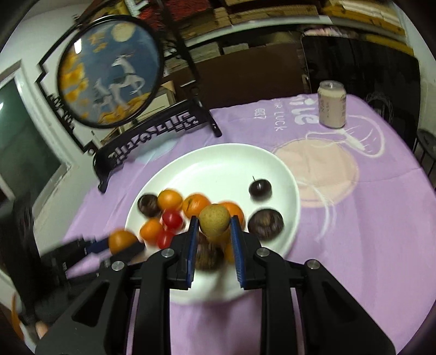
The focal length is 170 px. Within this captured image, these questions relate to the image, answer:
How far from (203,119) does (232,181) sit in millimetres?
242

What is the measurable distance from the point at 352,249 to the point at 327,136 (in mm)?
226

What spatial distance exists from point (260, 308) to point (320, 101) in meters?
0.36

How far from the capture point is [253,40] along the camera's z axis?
2.438ft

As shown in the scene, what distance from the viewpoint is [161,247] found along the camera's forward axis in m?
0.19

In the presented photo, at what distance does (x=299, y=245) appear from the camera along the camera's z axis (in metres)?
0.17

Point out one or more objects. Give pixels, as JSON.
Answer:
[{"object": "small yellow-brown fruit", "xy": [214, 221]}]

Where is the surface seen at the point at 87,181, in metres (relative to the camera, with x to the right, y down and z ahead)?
(-1.023, 0.027, 1.055)

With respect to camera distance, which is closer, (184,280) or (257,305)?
(184,280)

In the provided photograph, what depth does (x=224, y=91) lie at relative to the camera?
0.95 m

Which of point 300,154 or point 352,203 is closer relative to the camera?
point 352,203

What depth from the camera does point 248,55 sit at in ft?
2.50

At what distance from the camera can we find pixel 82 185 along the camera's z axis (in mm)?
1015

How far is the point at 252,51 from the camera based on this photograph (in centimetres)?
73.6

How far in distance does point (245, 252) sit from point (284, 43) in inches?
40.49

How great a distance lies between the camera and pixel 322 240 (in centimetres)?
15.7

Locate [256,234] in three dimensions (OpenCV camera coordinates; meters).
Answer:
(0.045, 0.061, 0.171)

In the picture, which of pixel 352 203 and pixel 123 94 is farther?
pixel 123 94
